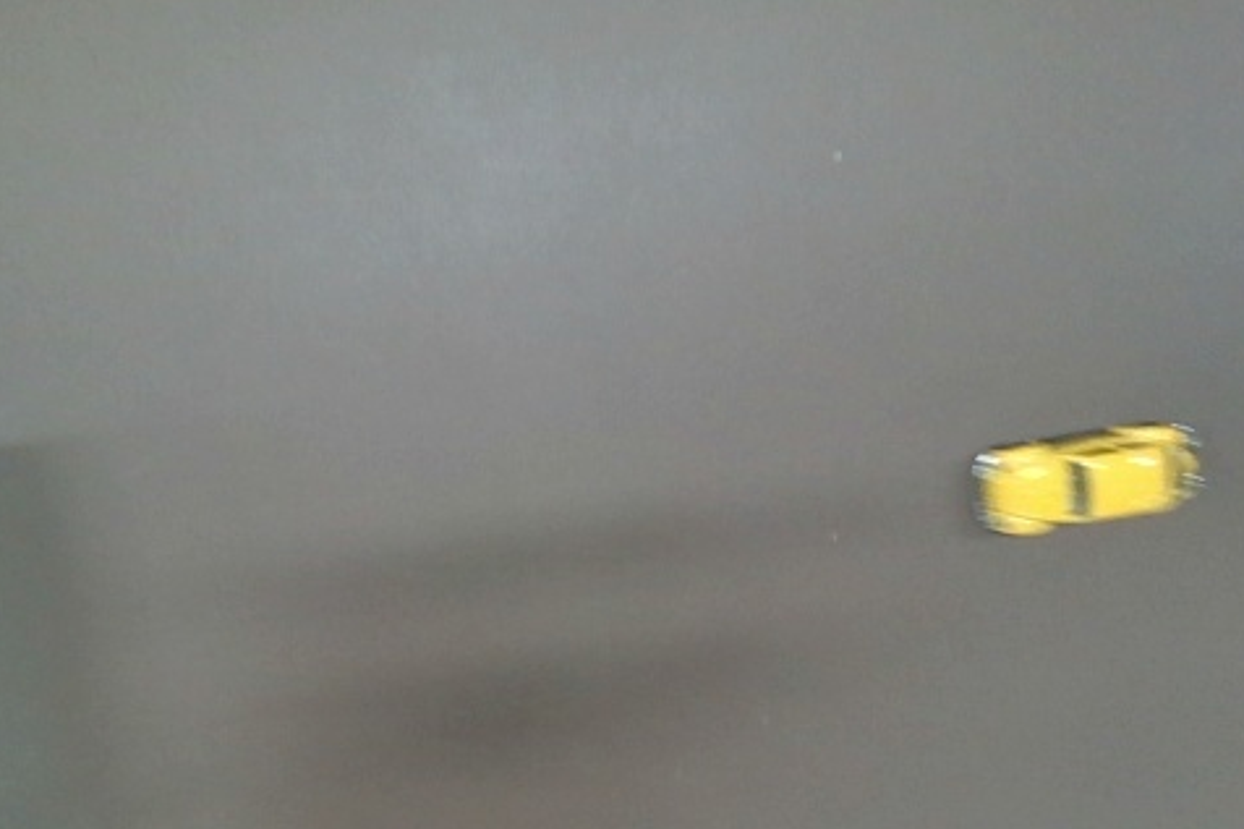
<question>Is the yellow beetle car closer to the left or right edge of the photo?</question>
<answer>right</answer>
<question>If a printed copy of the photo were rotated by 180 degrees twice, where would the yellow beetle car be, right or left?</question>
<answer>right</answer>
